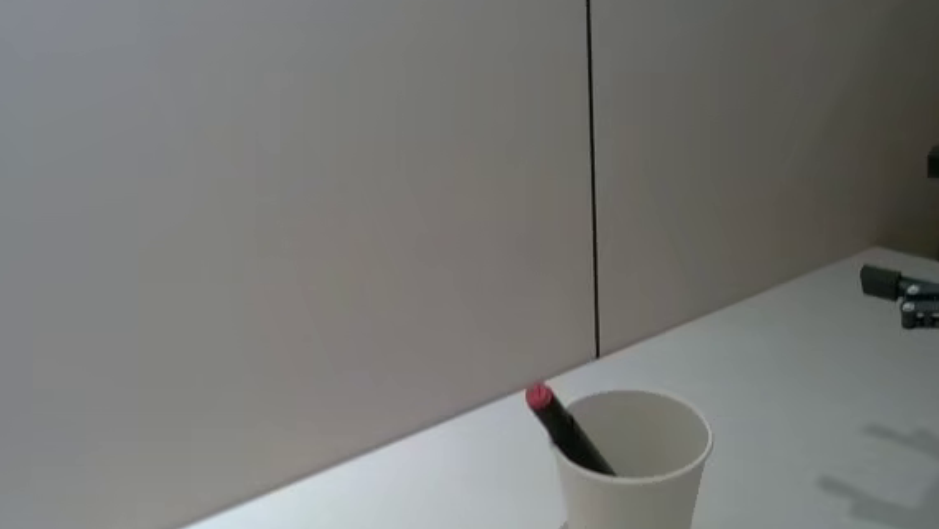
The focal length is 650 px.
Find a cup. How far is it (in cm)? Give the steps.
Position in the image: (654, 437)
Opposite edges: (561, 481), (692, 513)
Size in the image = √((692 - 561)² + (513 - 481)²) = 135 px
Real size ≈ 7.5 cm
Depth = focal length × real size / size in the image = 650 × 7.5 / 135 = 36.1 cm
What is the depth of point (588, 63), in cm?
51.3
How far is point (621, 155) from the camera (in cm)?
55.3
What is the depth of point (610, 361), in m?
0.626
